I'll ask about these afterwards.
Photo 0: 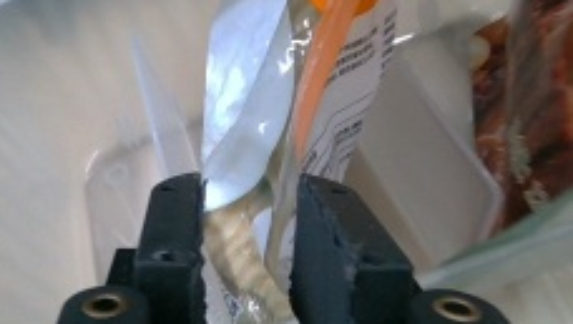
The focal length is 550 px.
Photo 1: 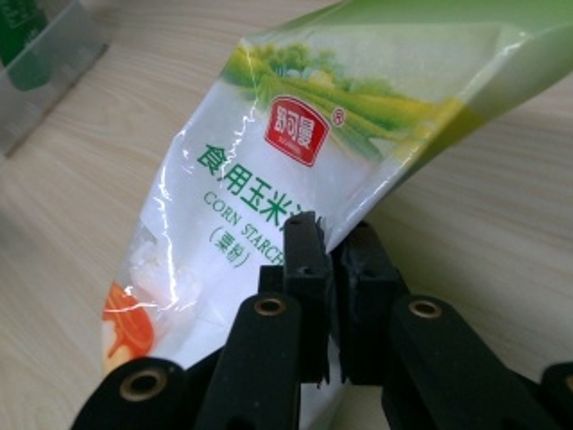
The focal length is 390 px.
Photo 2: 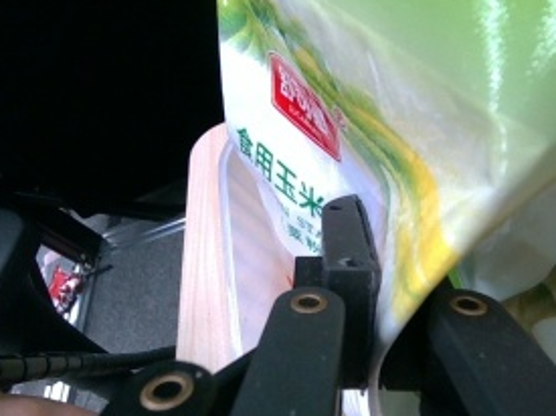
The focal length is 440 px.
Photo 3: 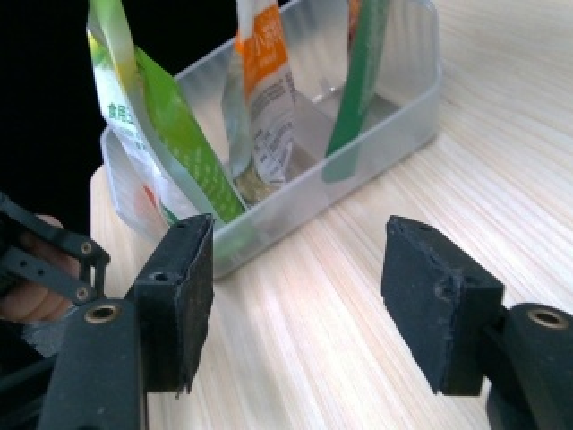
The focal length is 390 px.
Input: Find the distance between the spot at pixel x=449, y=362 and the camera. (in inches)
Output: The depth is 3 in.
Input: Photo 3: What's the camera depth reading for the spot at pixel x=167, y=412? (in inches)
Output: Roughly 10 in.
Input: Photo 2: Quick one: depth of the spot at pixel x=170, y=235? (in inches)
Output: Close to 51 in.
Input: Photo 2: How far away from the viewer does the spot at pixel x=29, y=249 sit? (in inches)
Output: Its depth is about 12 in.
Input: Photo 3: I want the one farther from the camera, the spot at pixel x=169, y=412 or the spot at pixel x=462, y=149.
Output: Probably the spot at pixel x=462, y=149.
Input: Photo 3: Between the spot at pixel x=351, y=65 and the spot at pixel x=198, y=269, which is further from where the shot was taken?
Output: Looks like the spot at pixel x=351, y=65.
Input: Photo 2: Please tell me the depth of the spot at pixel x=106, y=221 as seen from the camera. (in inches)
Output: Its depth is about 57 in.
